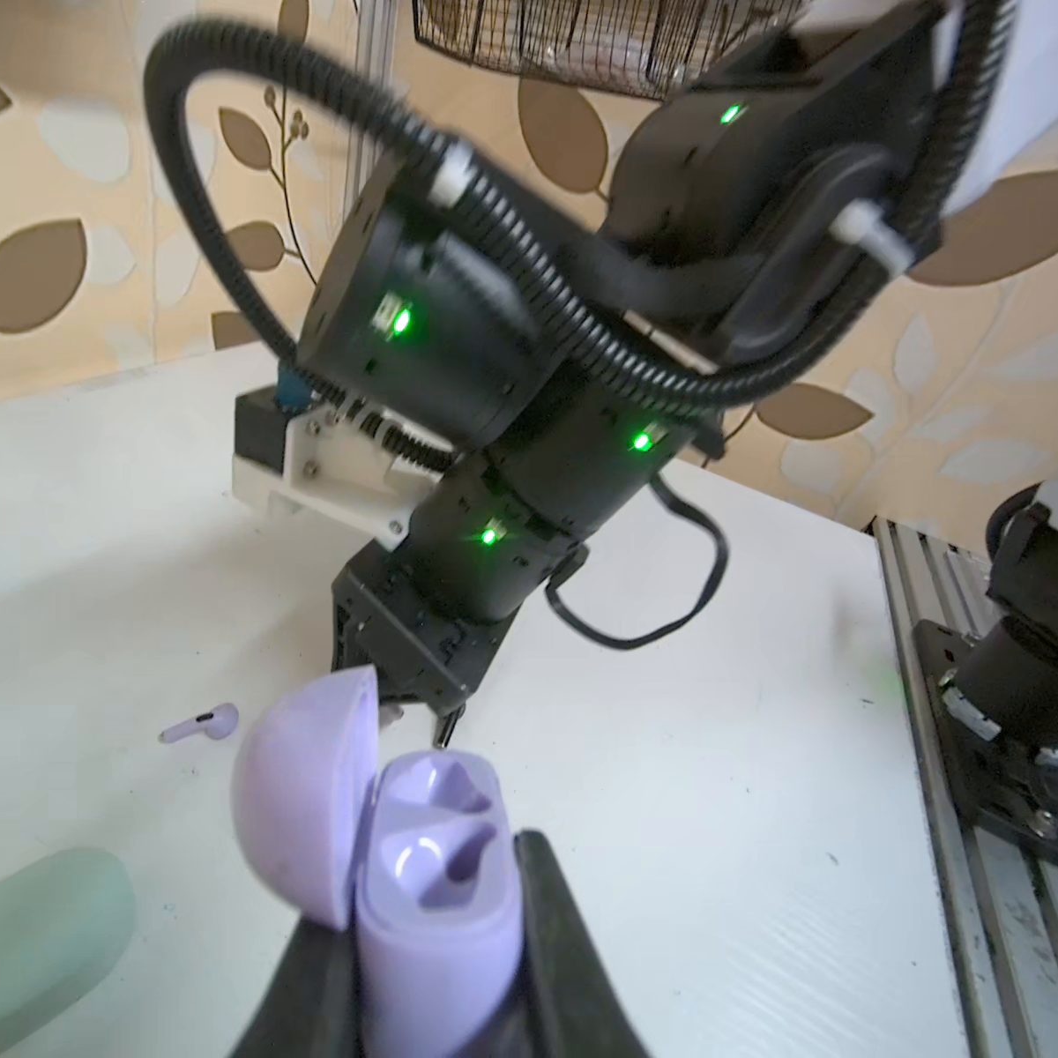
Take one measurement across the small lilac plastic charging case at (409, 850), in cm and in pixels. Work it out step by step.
Real size ≈ 2.9 cm
Opposite edges: (305, 915), (499, 795)
Apparent size = √((499 - 305)² + (915 - 795)²) = 228 px
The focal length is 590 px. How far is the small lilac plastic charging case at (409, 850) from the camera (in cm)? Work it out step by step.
Depth = focal length × real size / apparent size = 590 × 2.9 / 228 = 7.5 cm
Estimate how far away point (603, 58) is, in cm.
51.4
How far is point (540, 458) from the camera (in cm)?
18.9
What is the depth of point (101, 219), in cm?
54.7
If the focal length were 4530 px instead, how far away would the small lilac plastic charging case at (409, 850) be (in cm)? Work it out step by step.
Depth = focal length × real size / apparent size = 4530 × 2.9 / 228 = 57.6 cm
